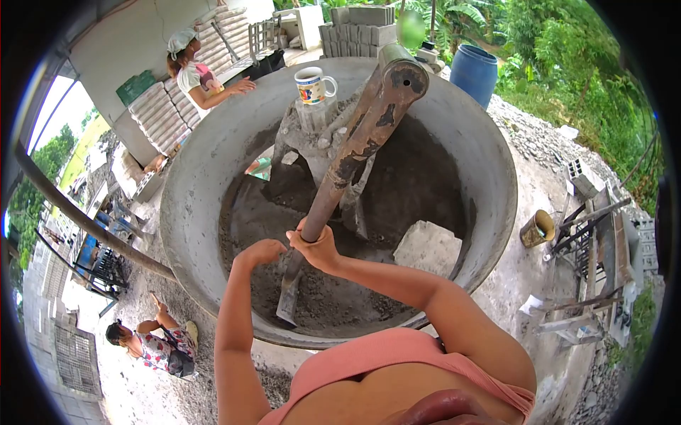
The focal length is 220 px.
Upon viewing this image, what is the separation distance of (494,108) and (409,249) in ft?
8.457

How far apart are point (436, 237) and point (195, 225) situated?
1515 millimetres

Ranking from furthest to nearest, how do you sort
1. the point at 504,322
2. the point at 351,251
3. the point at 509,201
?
the point at 504,322
the point at 351,251
the point at 509,201

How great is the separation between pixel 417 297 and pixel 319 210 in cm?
24.9

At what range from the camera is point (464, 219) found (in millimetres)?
957

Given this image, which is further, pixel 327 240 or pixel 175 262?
pixel 175 262

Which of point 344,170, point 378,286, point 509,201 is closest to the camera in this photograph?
point 344,170

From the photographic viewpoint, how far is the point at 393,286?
40.5cm

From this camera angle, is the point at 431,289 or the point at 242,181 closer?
the point at 431,289

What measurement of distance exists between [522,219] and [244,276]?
84.60 inches

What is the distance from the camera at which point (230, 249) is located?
1.042 m

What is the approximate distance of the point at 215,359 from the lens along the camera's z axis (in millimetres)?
306

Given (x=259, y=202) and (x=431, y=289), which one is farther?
(x=259, y=202)

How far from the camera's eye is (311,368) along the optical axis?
28.4 cm

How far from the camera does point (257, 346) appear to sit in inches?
50.65

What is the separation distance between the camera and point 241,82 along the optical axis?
864mm

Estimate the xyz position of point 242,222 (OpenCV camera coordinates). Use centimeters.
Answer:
(-52.2, -1.2, 109.4)

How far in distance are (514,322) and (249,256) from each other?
5.834 ft

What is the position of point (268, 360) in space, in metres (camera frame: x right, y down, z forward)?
(-0.475, 0.918, 1.206)

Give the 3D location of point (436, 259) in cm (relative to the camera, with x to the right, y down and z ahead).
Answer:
(68.9, 24.7, 142.7)

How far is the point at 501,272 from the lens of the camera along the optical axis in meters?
1.303

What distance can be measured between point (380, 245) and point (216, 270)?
73.9cm

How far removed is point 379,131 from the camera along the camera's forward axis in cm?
15.7
